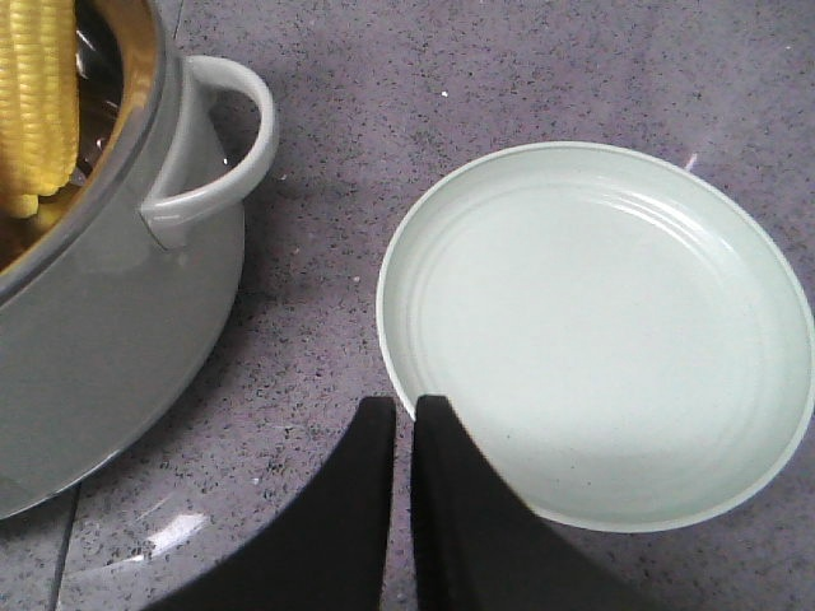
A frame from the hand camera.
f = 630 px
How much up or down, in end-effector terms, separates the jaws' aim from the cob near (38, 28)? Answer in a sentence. It's 7.6 centimeters up.
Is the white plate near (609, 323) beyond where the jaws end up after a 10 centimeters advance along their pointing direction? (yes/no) Yes
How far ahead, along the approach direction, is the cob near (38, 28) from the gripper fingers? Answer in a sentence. I'd say 15.8 centimeters.
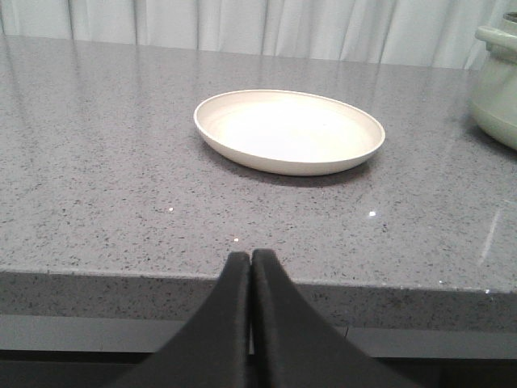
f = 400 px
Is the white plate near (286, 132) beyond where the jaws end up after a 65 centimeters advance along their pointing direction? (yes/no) No
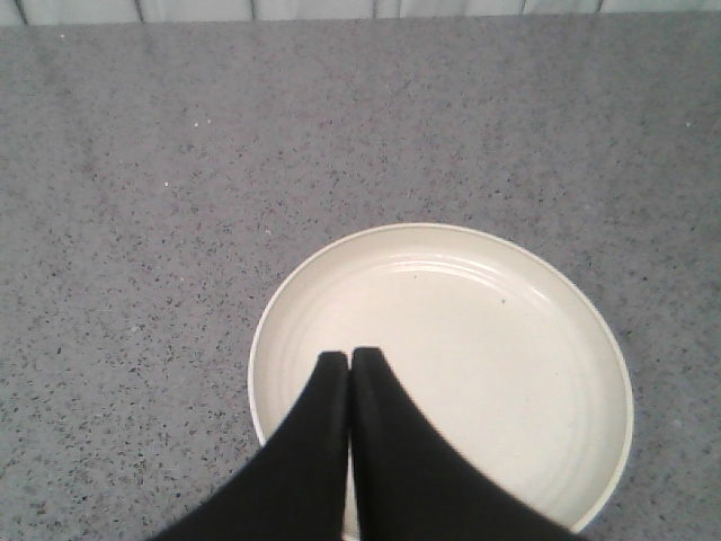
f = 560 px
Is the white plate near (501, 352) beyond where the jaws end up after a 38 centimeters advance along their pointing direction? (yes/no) No
